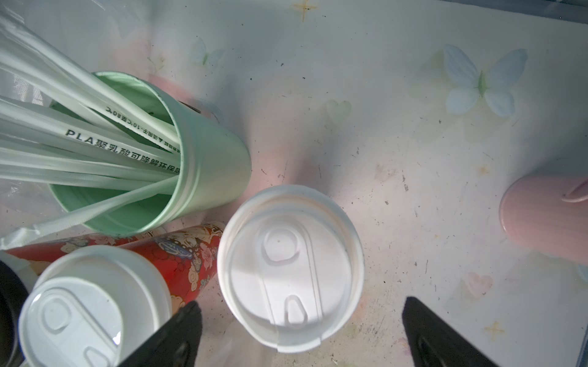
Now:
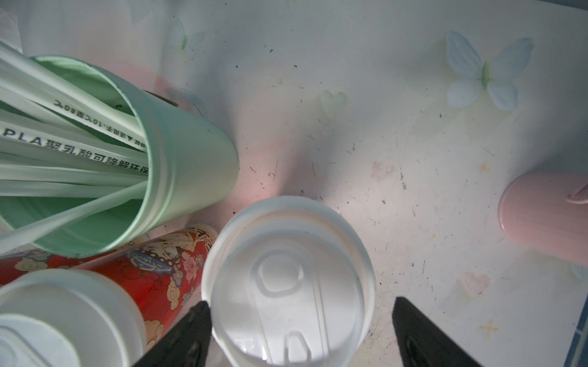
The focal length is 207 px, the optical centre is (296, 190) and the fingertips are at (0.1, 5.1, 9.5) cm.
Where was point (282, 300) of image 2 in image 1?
[282, 268]
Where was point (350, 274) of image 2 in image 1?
[340, 247]
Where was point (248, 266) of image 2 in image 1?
[254, 239]
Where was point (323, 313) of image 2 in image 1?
[317, 280]
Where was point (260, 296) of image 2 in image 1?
[264, 264]
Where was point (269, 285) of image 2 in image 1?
[271, 255]
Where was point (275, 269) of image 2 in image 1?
[276, 241]
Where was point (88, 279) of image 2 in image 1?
[128, 254]
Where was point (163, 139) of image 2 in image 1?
[192, 140]
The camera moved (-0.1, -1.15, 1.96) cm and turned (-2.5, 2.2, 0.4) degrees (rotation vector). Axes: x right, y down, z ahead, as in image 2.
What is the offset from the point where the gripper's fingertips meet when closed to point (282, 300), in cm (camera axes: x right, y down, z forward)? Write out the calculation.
Match in image 1: (282, 268)
Lens distortion: small
Without the rotation = (282, 268) rotated by (2.5, -2.2, -0.4) degrees = (275, 258)
Disparity in y = 258 - 300 = -42 px
Pixels from centre = 258 - 190 = 68 px
Depth = (focal length · move down - pixels from centre · move ahead) / disparity = (207 · (-1.15) - 68 · 1.96) / (-42) = (-238.05 - 133.28) / (-42) = -371.33 / (-42) = 8.8 cm
Right of the camera ≈ -0.6 cm
Down from the camera ≈ 4.4 cm
Offset = (right, down, depth) - fingertips = (-0.6, 4.4, 8.8) - (0.1, 5.1, 9.5) = (-0.7, -0.7, -0.7) cm
Would closing now pinch that exact spot? yes
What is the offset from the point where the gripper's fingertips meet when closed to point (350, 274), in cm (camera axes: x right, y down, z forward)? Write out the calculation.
Match in image 1: (340, 247)
Lens distortion: small
Without the rotation = (340, 247) rotated by (2.5, -2.2, -0.4) degrees = (332, 237)
Disparity in y = 237 - 274 = -37 px
Pixels from centre = 237 - 190 = 47 px
Depth = (focal length · move down - pixels from centre · move ahead) / disparity = (207 · (-1.15) - 47 · 1.96) / (-37) = (-238.05 - 92.12) / (-37) = -330.17 / (-37) = 8.9 cm
Right of the camera ≈ 2.3 cm
Down from the camera ≈ 3.4 cm
Offset = (right, down, depth) - fingertips = (2.3, 3.4, 8.9) - (0.1, 5.1, 9.5) = (2.2, -1.7, -0.6) cm
Would closing now pinch that exact spot? maybe
